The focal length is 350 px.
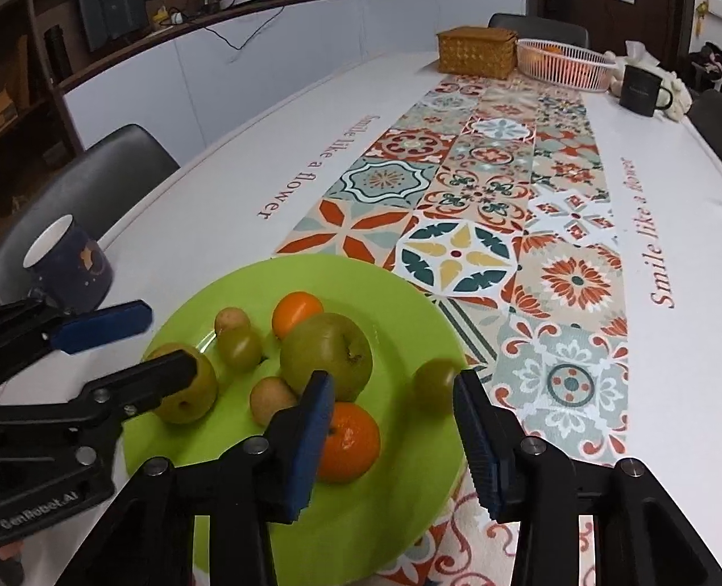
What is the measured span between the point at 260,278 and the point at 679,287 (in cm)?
34.7

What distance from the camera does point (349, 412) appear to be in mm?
156

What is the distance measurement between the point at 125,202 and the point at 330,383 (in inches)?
20.18

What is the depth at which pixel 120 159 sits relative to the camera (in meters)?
0.434

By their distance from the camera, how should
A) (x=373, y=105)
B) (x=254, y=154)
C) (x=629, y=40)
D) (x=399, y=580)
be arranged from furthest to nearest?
(x=629, y=40) > (x=373, y=105) > (x=254, y=154) > (x=399, y=580)

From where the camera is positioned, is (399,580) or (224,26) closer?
(399,580)

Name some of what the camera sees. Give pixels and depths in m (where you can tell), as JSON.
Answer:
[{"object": "dark mug", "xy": [70, 258]}, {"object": "green plate", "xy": [389, 292], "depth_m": 0.226}, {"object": "small green fruit", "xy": [437, 381], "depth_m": 0.168}, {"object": "big green apple", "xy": [326, 355], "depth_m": 0.168}]

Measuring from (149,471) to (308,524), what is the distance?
10.9 centimetres

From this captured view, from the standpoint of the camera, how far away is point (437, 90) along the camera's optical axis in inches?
22.21

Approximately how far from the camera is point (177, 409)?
17.3 centimetres

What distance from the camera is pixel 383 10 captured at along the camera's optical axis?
55.54 inches

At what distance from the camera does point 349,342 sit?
0.175m

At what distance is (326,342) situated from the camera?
0.556ft

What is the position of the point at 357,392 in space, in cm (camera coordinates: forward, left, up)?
(17.7, 0.2, -5.2)

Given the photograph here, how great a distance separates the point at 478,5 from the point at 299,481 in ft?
6.302

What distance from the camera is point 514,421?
0.287 feet

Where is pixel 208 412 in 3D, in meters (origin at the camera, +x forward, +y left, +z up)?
(0.200, 0.098, -0.076)

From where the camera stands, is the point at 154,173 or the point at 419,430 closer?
the point at 419,430
